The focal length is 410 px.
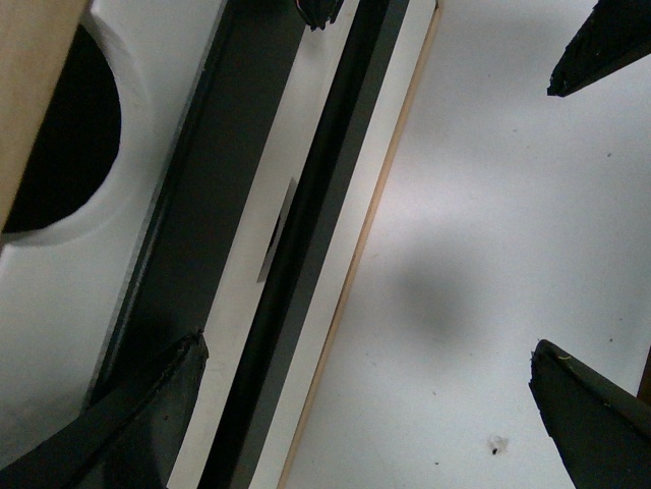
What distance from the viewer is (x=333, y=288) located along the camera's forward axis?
0.777 ft

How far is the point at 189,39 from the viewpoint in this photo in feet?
0.275

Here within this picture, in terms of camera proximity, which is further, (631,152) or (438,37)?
(438,37)

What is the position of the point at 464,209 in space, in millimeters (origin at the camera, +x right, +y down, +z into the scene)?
(80, -24, 235)

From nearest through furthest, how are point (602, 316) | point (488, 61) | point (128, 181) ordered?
point (128, 181) → point (602, 316) → point (488, 61)

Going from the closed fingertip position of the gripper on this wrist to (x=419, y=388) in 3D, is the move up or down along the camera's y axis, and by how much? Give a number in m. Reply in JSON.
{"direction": "down", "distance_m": 0.057}

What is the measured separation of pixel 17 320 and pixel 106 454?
0.028m

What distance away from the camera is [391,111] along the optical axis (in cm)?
23.5

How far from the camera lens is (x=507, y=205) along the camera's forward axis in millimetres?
226

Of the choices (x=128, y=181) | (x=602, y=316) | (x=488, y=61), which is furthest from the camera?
(x=488, y=61)

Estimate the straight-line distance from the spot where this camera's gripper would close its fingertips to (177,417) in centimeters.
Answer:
4.6

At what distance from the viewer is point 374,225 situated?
0.830 feet

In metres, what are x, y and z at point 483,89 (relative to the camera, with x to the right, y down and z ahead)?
(0.094, -0.096, 0.240)

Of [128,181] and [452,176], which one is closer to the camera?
[128,181]

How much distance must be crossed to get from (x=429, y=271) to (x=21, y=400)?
20.1 cm

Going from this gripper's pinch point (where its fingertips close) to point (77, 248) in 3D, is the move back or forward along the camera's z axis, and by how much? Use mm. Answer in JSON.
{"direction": "back", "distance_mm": 27}

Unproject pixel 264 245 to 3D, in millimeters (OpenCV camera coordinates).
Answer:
(-20, -2, 134)

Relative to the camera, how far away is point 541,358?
0.096m

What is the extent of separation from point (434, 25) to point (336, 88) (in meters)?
0.203

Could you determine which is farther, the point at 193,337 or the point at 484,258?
the point at 484,258

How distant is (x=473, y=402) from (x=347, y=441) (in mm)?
78

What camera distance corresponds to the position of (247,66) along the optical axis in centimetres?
9.7

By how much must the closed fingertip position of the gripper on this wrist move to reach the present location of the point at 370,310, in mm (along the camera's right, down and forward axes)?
(19, 15, 145)

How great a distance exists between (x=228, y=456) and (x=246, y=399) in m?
0.013

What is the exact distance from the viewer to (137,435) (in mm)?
71

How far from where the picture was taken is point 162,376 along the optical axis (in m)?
0.080

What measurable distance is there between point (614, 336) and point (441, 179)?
120 mm
